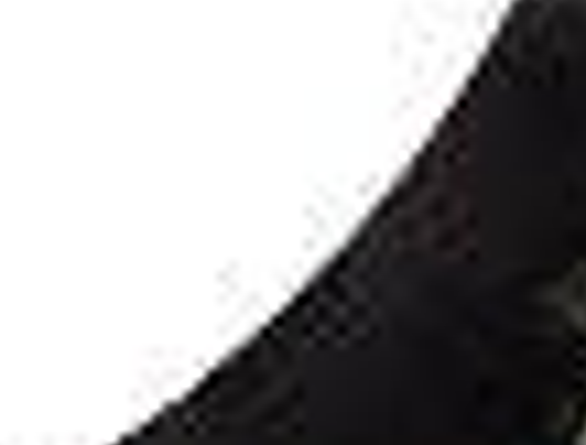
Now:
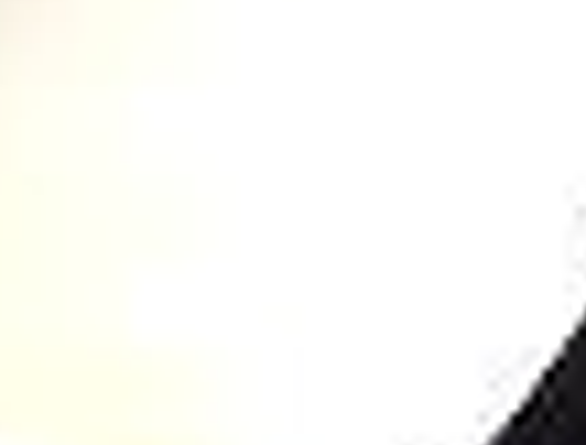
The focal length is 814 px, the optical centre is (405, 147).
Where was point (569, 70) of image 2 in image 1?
out of view
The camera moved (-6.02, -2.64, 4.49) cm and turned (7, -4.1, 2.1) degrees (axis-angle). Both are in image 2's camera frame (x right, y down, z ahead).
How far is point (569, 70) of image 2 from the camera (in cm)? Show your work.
Same point in image 1: out of view, so can't triangulate
Estimated depth ≈ 40.1 cm
